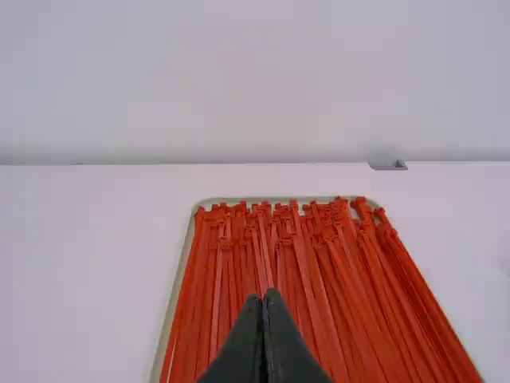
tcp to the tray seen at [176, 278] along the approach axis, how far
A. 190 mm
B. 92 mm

A.

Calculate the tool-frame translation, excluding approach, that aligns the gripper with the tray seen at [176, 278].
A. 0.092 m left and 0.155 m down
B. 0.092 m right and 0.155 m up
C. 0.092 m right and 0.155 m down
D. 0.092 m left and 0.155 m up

A.

